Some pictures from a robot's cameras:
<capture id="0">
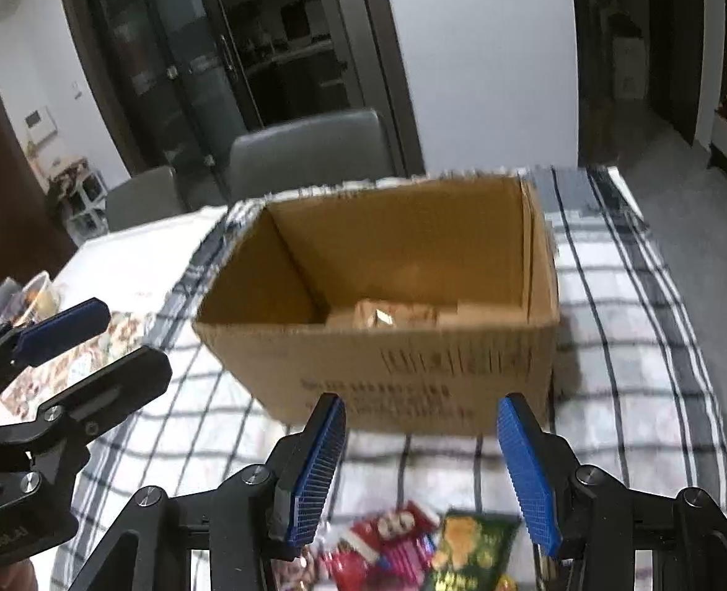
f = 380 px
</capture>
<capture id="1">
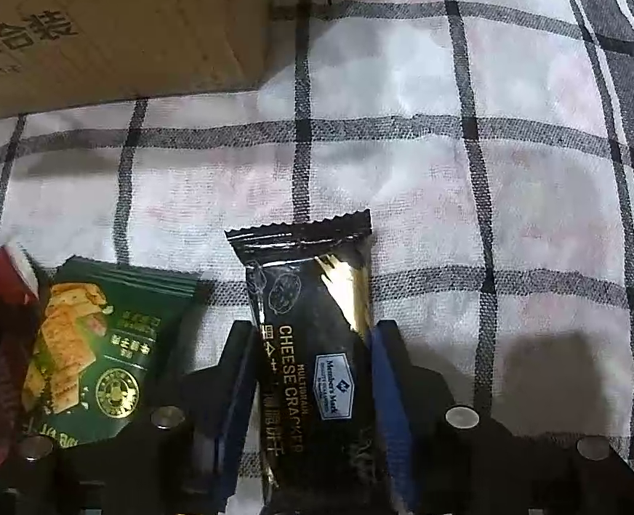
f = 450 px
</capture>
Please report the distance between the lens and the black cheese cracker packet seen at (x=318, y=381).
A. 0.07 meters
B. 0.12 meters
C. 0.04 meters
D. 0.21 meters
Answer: B
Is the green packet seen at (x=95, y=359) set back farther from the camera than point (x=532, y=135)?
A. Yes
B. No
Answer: B
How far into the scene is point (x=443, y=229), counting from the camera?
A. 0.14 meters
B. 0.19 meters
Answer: A
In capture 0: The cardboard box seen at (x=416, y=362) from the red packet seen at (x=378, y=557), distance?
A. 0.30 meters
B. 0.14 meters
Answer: B
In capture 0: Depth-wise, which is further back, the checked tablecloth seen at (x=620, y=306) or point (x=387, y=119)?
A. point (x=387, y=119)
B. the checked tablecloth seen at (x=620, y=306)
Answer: A
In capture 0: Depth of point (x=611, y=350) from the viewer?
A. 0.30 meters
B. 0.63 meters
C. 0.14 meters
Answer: A
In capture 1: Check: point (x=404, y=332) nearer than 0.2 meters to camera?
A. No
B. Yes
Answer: B
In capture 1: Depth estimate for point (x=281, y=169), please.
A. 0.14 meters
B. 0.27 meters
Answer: A
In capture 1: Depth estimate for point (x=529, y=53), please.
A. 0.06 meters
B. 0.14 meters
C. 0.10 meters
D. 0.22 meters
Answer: B
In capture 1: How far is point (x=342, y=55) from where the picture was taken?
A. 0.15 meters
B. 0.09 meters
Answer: A
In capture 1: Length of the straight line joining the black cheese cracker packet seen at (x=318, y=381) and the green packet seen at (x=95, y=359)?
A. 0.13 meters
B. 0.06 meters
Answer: B
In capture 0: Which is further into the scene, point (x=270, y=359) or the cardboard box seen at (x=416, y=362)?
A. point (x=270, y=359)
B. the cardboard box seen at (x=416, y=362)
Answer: A
